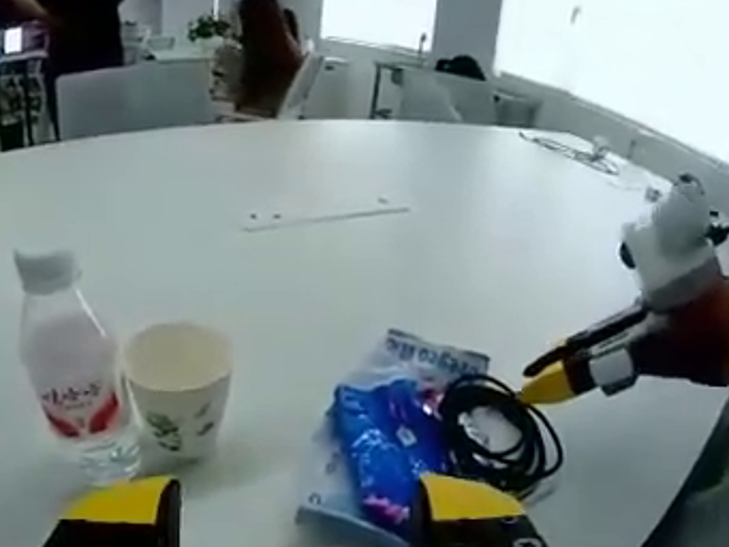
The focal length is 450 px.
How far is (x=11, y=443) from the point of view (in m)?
0.244

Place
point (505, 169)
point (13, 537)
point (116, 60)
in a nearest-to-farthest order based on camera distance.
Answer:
point (13, 537) → point (505, 169) → point (116, 60)

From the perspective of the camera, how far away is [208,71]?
114.1 cm

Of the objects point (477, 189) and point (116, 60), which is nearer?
point (477, 189)

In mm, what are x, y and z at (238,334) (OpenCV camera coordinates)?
(-119, 58, 412)

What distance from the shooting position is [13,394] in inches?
11.14

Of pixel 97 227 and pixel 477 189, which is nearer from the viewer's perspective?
pixel 97 227

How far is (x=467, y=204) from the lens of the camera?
32.49 inches

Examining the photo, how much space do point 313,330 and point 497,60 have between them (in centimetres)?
298.7

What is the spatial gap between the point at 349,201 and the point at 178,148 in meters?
0.427

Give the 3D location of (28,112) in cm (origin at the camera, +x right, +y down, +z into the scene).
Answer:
(-282.3, -144.4, 290.3)

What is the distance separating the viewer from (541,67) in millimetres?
2585

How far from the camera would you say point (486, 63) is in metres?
2.855

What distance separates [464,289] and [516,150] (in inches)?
38.65

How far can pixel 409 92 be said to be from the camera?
1.838 metres

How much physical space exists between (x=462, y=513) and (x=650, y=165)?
8.749 feet

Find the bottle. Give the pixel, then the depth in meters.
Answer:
[73, 385], 0.191 meters

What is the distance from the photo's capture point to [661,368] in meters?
0.272
